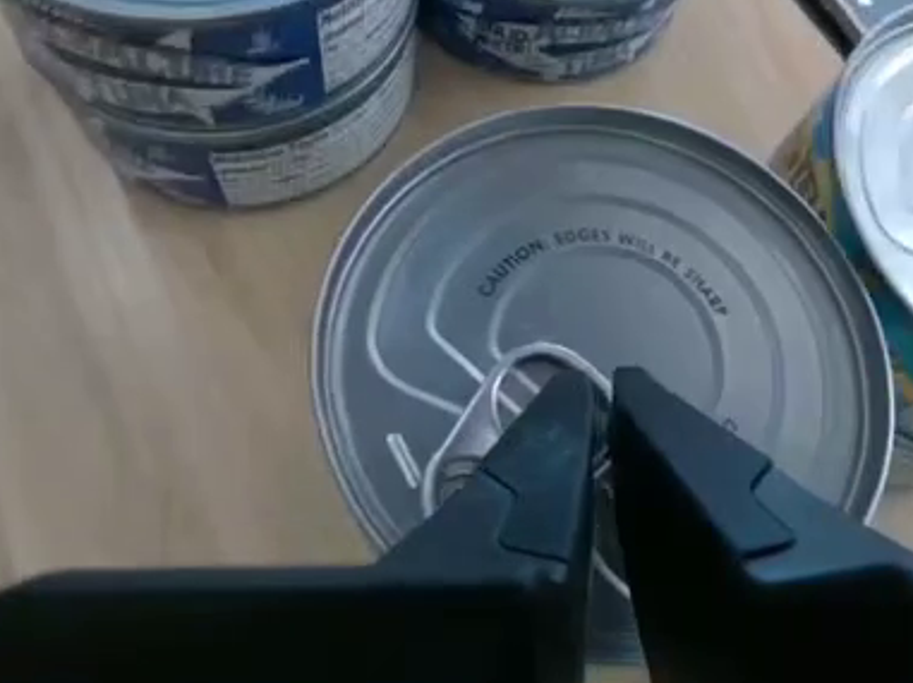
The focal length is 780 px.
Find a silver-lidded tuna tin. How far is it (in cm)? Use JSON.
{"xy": [581, 231], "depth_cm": 12.3}
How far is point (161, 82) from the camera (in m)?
0.139
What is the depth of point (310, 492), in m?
0.204
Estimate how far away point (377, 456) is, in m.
0.107
